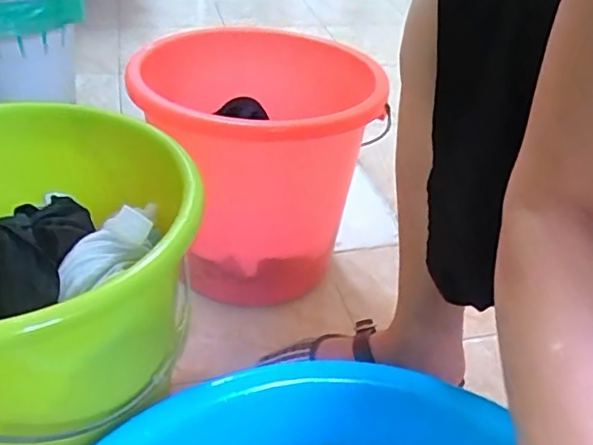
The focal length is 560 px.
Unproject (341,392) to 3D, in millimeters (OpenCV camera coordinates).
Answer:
(40, 150, 493)

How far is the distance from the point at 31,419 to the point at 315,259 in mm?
401

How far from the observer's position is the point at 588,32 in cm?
28.0

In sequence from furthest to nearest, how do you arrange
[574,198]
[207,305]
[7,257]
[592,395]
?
[207,305] → [7,257] → [574,198] → [592,395]

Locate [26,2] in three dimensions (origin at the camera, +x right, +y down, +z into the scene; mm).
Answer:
(-448, -364, 920)

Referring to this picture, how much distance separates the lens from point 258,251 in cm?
68.5

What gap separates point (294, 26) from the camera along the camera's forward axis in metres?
1.734

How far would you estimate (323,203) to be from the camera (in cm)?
67.8

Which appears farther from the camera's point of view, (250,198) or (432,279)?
(250,198)

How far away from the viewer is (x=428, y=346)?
2.090ft

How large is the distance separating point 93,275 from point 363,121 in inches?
13.10

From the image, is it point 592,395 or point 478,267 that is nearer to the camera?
point 592,395

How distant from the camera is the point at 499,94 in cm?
42.2

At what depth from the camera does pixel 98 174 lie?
0.540 m

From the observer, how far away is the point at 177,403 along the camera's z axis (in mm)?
453

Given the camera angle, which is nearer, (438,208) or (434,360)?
(438,208)

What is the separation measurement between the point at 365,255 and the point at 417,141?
0.404 m

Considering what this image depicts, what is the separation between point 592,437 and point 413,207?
0.296 m

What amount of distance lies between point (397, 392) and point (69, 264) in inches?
11.85

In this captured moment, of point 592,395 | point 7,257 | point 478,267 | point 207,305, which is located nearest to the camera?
point 592,395

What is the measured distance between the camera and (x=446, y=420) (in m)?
0.488

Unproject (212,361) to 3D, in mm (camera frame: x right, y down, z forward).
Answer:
(-109, 180, 723)
